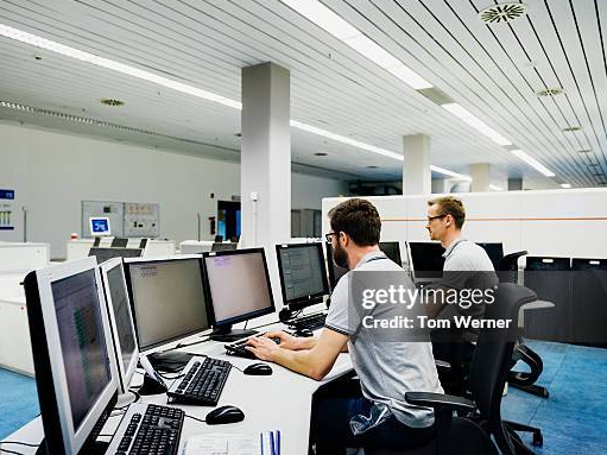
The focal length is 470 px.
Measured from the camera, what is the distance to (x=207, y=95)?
20.5 feet

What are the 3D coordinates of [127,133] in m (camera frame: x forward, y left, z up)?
(8.67, 3.31, 1.77)

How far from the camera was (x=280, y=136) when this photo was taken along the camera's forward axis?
5205 millimetres

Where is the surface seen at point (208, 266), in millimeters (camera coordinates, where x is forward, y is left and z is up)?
(2277, 467, -192)

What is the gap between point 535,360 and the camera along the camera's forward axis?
3253 millimetres

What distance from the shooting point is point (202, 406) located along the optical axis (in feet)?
5.14

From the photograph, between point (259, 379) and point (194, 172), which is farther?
point (194, 172)

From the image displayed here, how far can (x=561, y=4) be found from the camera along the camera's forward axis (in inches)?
149

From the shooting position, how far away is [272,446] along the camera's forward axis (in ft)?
4.13

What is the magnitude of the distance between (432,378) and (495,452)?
350 millimetres

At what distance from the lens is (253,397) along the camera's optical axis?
1.68 metres

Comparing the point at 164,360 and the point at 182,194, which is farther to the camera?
the point at 182,194

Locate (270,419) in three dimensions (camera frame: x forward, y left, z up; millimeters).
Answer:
(1489, 107, -612)

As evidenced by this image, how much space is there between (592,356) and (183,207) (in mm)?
8372

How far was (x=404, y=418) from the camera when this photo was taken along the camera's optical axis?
171 centimetres

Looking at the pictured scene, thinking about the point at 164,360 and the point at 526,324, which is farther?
the point at 526,324

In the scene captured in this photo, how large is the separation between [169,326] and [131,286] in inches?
11.3

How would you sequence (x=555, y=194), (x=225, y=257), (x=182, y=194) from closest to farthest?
(x=225, y=257)
(x=555, y=194)
(x=182, y=194)

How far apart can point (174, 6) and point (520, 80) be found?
4.05m

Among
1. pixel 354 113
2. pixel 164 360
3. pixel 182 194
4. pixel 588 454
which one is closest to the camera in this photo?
pixel 164 360

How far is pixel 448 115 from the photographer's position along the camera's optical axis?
7241mm

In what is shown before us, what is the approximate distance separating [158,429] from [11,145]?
8.11 metres

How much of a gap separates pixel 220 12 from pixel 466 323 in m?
3.08
